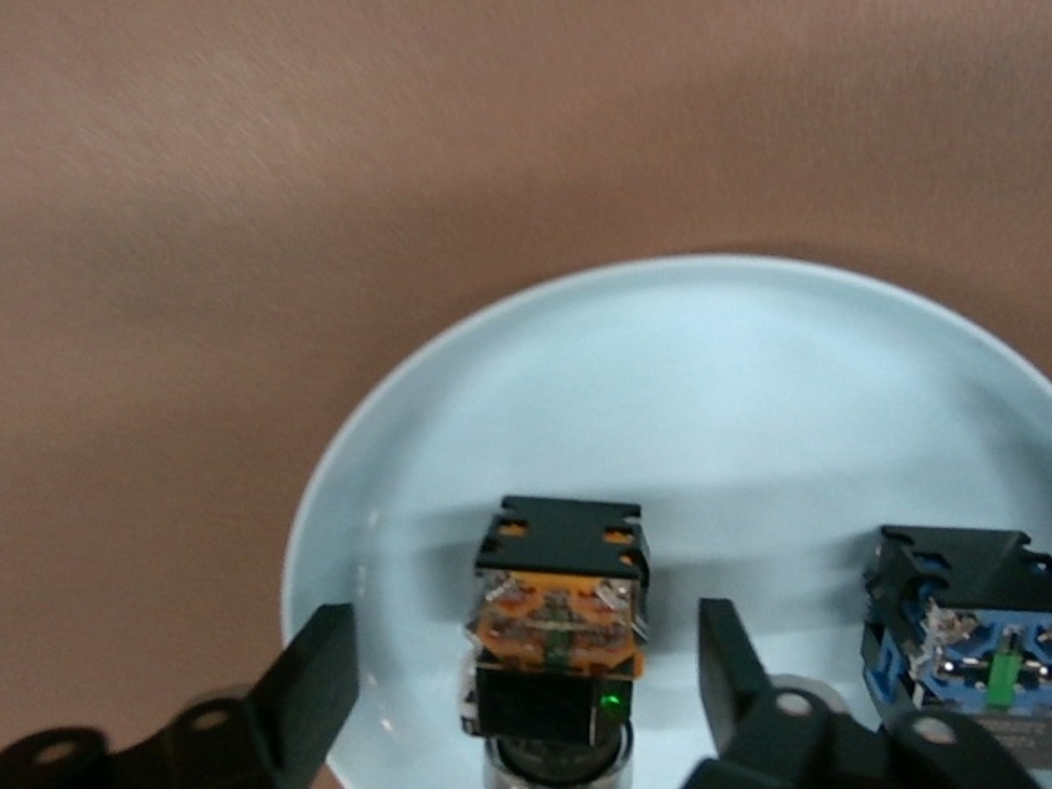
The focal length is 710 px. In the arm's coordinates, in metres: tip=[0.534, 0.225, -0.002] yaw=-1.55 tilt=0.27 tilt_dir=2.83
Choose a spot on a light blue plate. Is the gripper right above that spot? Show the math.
Light blue plate: at (715, 390)
Where the gripper would land: (531, 627)
Error right in the image ≈ 0.039 m
Error up in the image ≈ 0.058 m
Image right, in the arm's axes = (cos(yaw), sin(yaw)) = (cos(-1.55), sin(-1.55)) = (0.021, -1.000)
Image up, in the arm's axes = (-sin(yaw), cos(yaw)) = (1.000, 0.021)
Move = error right * image right + error up * image up = 0.039 * (0.021, -1.000) + 0.058 * (1.000, 0.021) = (0.059, -0.038) m
Goal = tip + move = (0.534, 0.225) + (0.059, -0.038) = (0.593, 0.187) m
Length of the move = sqrt(0.059^2 + (-0.038)^2) = 0.070 m
Lined up (within 0.02 m)? 0.070 >= 0.02, so no
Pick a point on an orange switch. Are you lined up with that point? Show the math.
Orange switch: at (557, 617)
Where the gripper would land: (531, 627)
Error right in the image ≈ 0.008 m
Error up in the image ≈ 0.021 m
Image right, in the arm's axes = (cos(yaw), sin(yaw)) = (cos(-1.55), sin(-1.55)) = (0.021, -1.000)
Image up, in the arm's axes = (-sin(yaw), cos(yaw)) = (1.000, 0.021)
Move = error right * image right + error up * image up = 0.008 * (0.021, -1.000) + 0.021 * (1.000, 0.021) = (0.021, -0.008) m
Goal = tip + move = (0.534, 0.225) + (0.021, -0.008) = (0.555, 0.217) m
Length of the move = sqrt(0.021^2 + (-0.008)^2) = 0.022 m
Lined up (within 0.02 m)? 0.022 >= 0.02, so no
